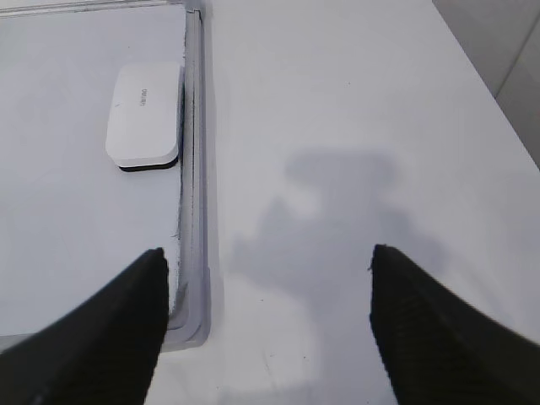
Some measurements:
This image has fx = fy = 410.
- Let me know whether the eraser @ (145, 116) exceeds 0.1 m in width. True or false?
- false
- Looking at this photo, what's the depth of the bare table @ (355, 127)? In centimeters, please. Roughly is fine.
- It's 42 cm away.
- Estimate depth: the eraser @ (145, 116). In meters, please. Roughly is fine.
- Roughly 0.38 m from the viewpoint.
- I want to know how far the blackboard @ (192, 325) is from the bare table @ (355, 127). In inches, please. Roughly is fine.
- About 10 in, straight-line.
